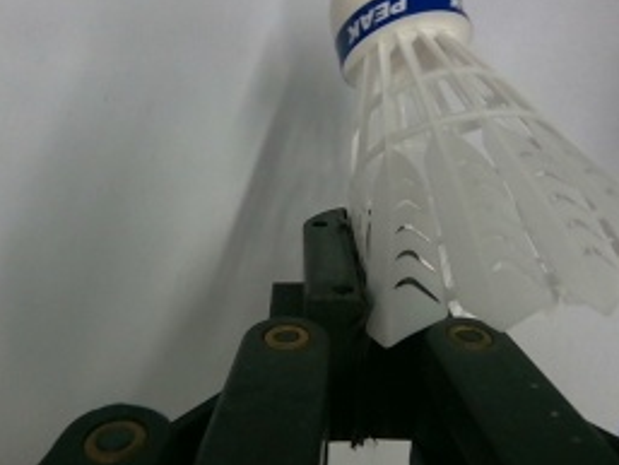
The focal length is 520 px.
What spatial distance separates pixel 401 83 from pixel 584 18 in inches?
4.07

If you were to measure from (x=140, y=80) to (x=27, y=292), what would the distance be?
0.201 feet

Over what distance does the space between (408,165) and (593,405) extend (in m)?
0.106

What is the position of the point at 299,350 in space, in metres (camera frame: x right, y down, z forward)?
(-0.001, 0.016, 0.071)

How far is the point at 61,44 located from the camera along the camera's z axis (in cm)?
13.4

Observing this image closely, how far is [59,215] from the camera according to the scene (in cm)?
13.1

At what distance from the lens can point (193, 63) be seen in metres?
0.138

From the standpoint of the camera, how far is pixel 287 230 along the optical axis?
0.138m

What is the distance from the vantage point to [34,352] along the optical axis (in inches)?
5.05

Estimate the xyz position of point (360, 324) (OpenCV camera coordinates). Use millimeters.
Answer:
(8, 14, 81)

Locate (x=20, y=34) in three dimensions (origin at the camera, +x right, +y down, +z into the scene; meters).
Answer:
(-0.075, -0.051, 0.133)

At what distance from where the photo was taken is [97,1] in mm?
136

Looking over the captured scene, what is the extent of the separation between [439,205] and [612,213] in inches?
0.97

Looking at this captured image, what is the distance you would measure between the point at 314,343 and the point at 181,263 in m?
0.070

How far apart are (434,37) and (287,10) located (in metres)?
0.073

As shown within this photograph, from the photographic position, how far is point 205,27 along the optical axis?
0.139m

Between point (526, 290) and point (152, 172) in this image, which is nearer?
point (526, 290)

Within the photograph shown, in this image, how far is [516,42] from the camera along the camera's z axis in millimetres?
149

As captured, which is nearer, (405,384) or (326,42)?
(405,384)

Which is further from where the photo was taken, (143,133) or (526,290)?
(143,133)

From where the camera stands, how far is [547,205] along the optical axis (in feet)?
0.252
